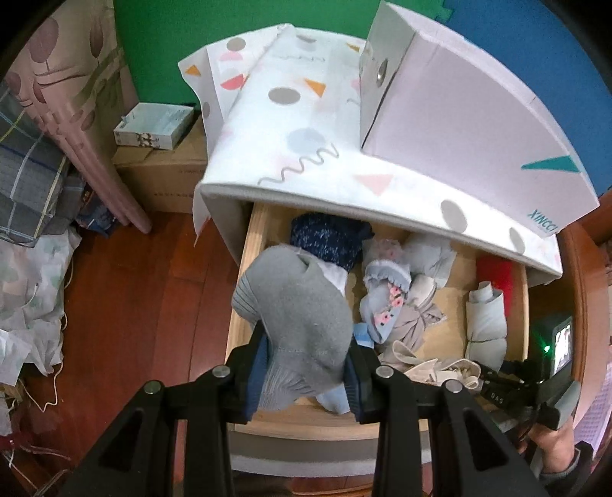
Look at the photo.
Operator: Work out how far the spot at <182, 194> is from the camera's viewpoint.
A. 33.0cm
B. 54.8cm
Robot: B. 54.8cm
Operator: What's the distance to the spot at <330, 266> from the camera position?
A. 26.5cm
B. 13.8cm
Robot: A. 26.5cm
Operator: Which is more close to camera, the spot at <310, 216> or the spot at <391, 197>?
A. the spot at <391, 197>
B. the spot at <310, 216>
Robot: A. the spot at <391, 197>
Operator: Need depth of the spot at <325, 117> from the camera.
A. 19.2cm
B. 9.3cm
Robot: A. 19.2cm
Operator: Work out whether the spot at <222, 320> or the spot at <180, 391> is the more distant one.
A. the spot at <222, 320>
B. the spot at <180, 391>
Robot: A. the spot at <222, 320>
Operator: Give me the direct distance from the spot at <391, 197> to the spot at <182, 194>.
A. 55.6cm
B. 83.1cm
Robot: A. 55.6cm
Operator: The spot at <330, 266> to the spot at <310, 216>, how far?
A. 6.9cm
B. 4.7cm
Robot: A. 6.9cm
